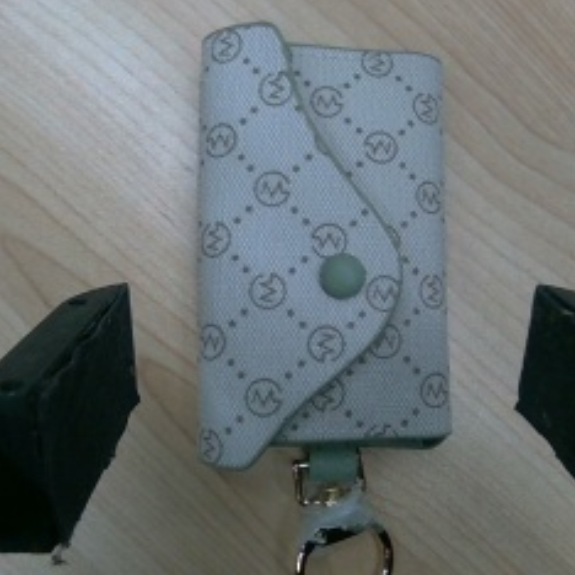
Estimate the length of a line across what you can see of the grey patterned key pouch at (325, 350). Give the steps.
Physical size: about 12.8 cm
Edges: (325, 47), (325, 544)
Apparent size = 544 - 47 = 497 px
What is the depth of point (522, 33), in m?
0.16
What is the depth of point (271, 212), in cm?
12.6
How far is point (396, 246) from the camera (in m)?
0.13
